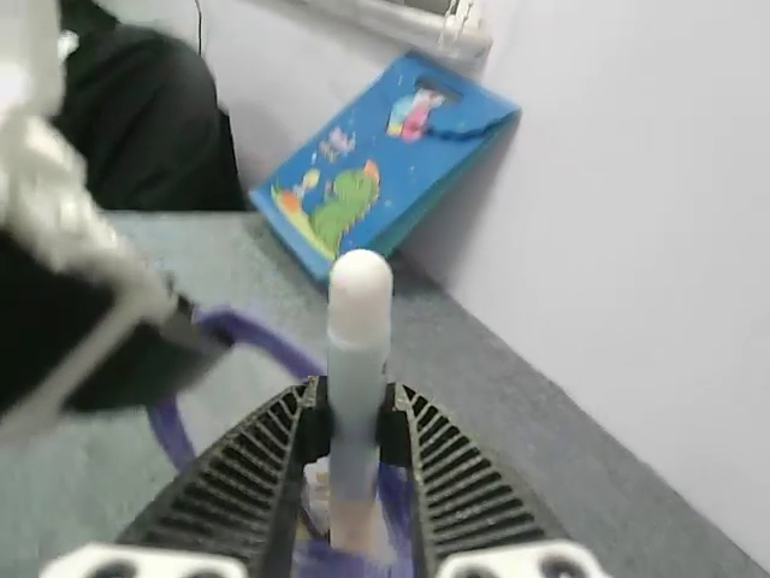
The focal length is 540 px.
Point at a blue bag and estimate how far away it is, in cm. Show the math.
Location: (385, 167)
Edge pixels: (290, 249), (474, 83)
Size in pixels = √((474 - 290)² + (249 - 83)²) = 248 px
True size ≈ 25.1 cm
Depth = focal length · true size / size in pixels = 540 · 25.1 / 248 = 54.7 cm
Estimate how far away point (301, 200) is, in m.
0.593
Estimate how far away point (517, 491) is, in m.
0.091
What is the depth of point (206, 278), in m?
0.516
